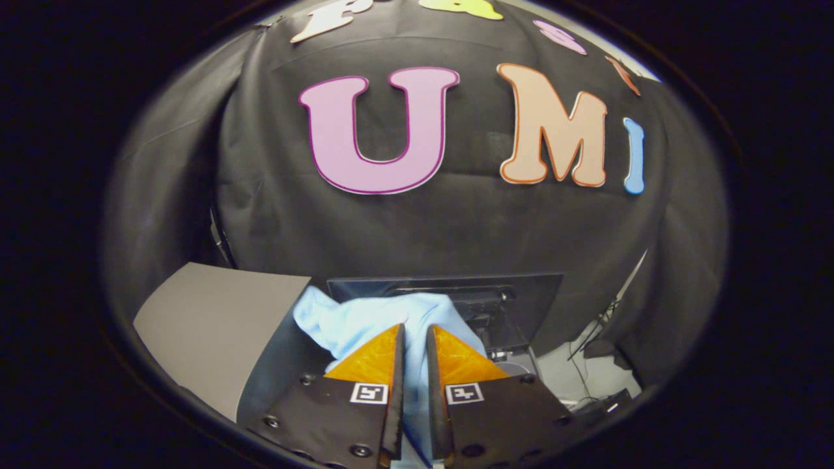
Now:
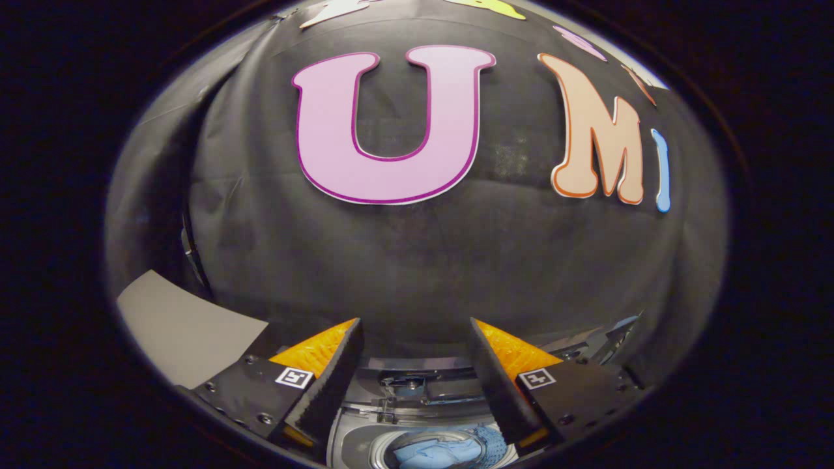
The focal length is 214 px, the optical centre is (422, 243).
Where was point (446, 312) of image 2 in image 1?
[433, 274]
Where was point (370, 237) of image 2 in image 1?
[373, 218]
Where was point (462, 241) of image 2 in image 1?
[439, 219]
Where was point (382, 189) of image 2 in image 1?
[379, 184]
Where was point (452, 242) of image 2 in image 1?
[432, 219]
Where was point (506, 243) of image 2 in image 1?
[473, 219]
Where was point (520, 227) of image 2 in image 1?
[482, 206]
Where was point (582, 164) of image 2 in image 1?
[530, 157]
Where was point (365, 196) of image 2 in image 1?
[368, 188]
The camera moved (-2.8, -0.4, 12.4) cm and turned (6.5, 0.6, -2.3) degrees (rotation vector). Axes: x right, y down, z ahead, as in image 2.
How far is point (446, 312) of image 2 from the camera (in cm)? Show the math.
In image 1: (433, 274)
Lens distortion: too large to triangulate
Estimated depth ≈ 36.9 cm
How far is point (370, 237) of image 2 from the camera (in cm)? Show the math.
In image 1: (373, 218)
Lens distortion: small
Without the rotation = (373, 218) rotated by (-6.5, -0.6, 2.3) degrees = (372, 240)
Parallax in y = 240 - 237 = 3 px, too small to triangulate
Estimated depth ≈ 31.5 cm
